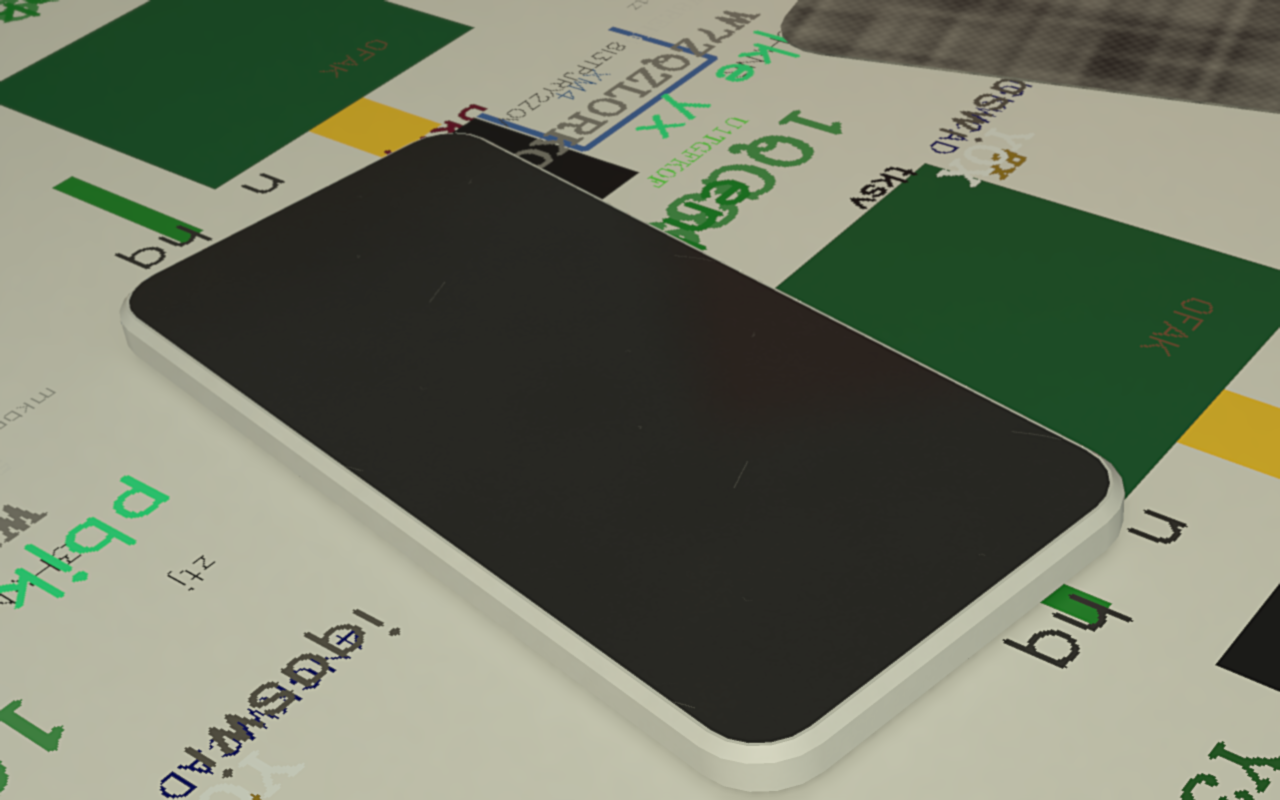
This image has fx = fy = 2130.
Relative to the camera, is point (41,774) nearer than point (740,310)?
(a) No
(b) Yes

b

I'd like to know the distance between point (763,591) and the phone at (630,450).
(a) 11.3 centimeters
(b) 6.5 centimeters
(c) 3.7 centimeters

c

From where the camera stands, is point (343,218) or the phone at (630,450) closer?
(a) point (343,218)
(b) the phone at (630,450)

b

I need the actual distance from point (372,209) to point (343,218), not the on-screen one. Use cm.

0.5 centimeters

